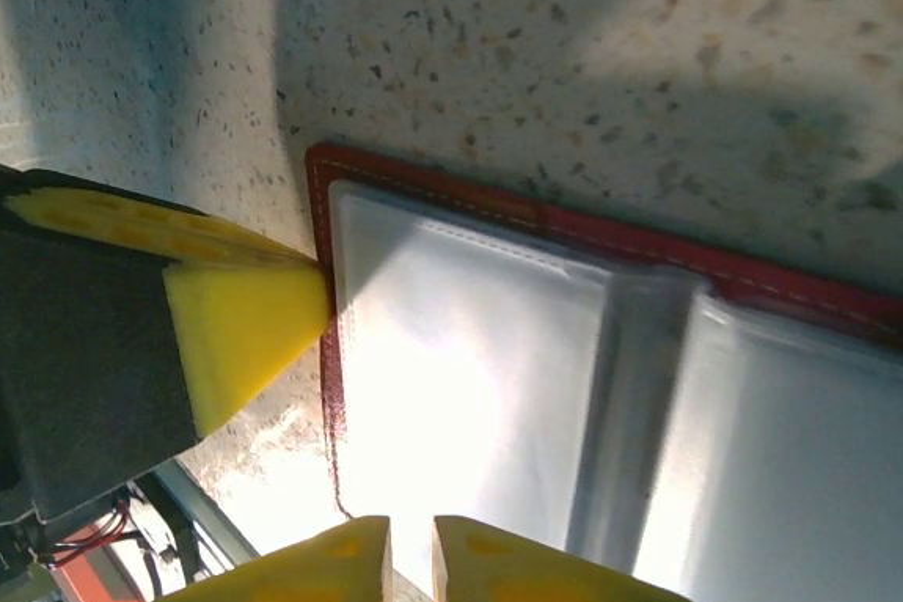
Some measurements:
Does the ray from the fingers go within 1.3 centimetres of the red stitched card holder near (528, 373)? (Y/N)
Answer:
N.
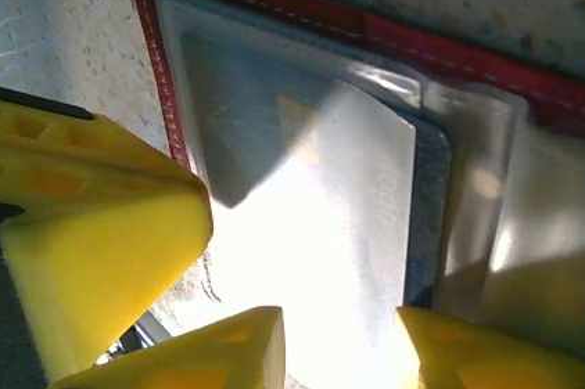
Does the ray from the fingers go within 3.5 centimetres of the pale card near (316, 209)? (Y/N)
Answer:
Y.
